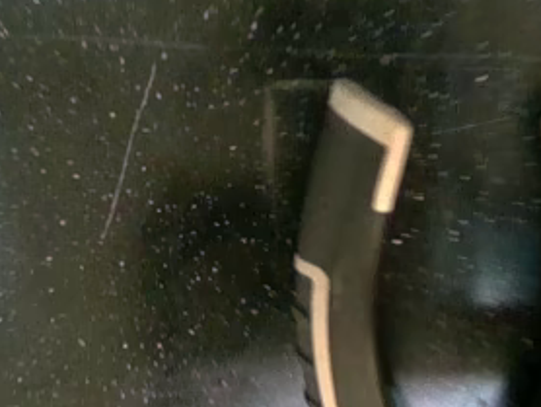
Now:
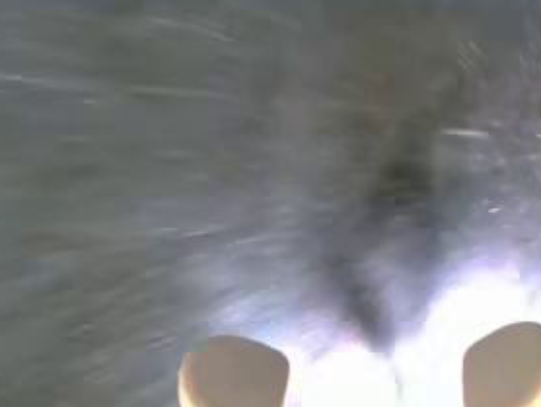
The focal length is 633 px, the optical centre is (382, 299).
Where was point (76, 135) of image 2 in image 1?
out of view
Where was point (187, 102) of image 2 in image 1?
out of view
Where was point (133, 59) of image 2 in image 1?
out of view
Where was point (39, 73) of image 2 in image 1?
out of view
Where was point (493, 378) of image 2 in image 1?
moved
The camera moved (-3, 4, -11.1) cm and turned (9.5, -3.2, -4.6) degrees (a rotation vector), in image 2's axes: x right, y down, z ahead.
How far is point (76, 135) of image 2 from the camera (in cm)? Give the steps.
In image 1: out of view, so can't triangulate
Depth by eye ~ 21.7 cm
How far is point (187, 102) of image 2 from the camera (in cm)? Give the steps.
In image 1: out of view, so can't triangulate
Depth by eye ~ 21.4 cm
